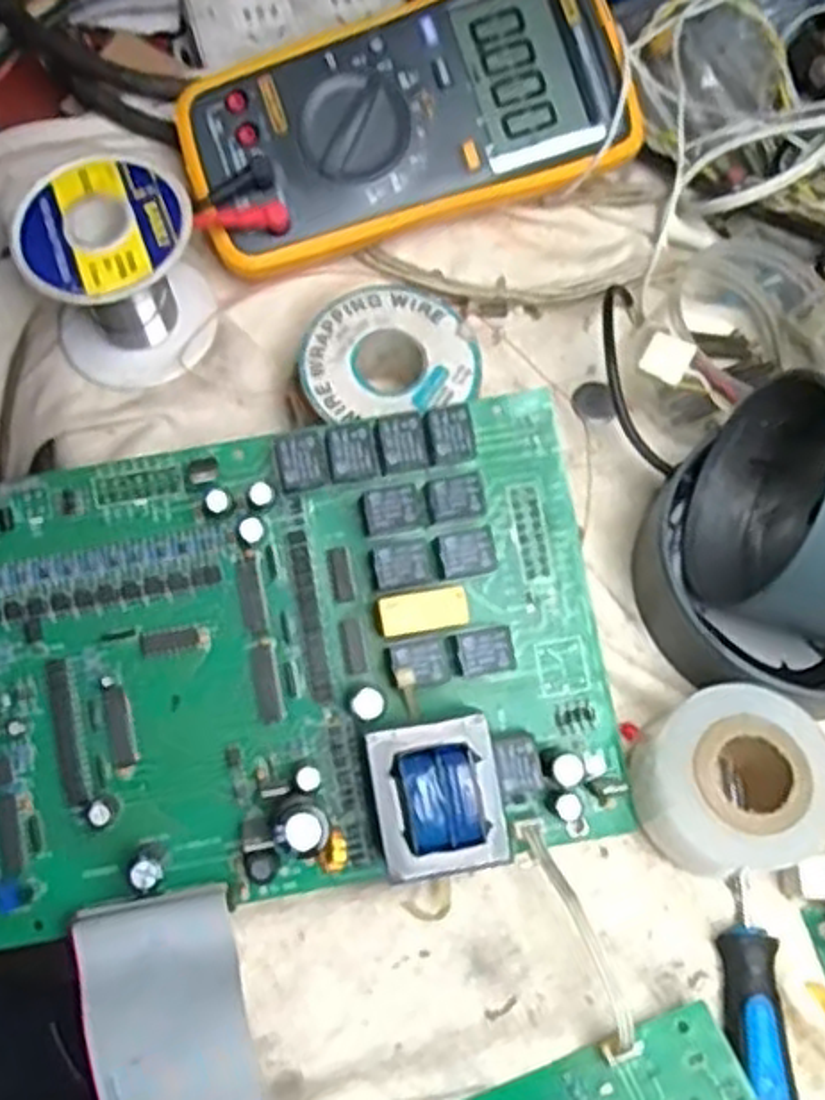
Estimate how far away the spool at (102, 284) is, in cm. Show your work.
Endpoints: (115, 154), (117, 389)
Actual size ≈ 9.1 cm
Size in pixels = √((117 - 115)² + (389 - 154)²) = 235 px
Focal length ≈ 1010 px
Depth = focal length × actual size / size in pixels = 1010 × 9.1 / 235 = 39.1 cm
